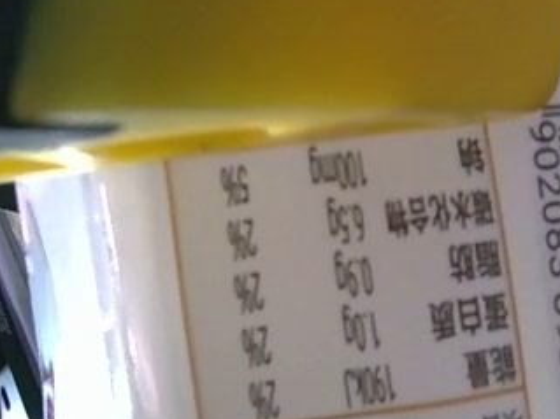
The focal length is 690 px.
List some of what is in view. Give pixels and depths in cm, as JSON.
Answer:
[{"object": "label", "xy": [383, 326], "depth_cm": 5.3}]

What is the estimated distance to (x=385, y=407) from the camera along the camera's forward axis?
5.3cm

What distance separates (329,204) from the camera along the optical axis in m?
0.052

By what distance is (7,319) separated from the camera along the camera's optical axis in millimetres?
405

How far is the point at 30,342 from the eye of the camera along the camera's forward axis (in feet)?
1.270

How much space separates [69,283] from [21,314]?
0.363 m

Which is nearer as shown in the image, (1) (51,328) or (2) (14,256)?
(1) (51,328)

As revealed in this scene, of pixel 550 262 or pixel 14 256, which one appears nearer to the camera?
pixel 550 262

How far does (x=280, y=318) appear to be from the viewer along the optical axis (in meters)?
0.053

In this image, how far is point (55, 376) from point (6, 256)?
37.7 centimetres

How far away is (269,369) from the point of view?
0.053 meters

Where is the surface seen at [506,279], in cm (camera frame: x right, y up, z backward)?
(1.8, -0.6, -5.3)

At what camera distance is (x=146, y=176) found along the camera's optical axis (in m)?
0.055

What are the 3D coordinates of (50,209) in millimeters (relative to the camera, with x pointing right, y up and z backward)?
(-20, 0, -63)

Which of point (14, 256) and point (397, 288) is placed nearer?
point (397, 288)

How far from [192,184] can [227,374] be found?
1.5cm

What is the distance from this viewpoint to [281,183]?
0.173ft
